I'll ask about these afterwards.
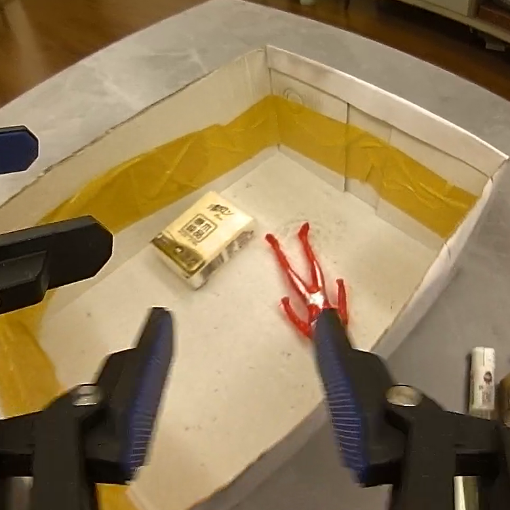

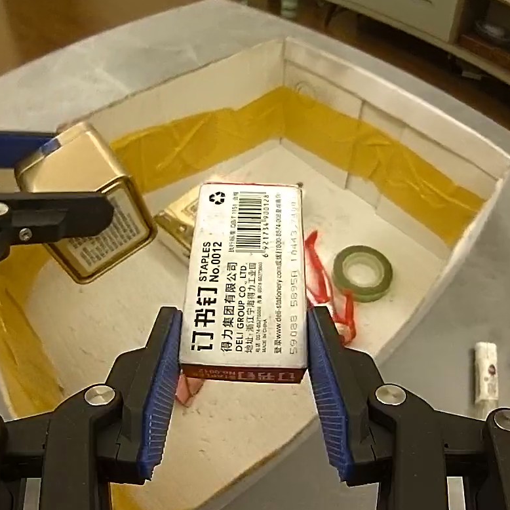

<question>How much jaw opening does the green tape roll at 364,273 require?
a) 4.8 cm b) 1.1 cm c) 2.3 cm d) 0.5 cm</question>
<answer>a</answer>
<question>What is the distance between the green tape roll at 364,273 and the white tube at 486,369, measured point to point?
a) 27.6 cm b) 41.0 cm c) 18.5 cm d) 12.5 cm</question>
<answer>d</answer>
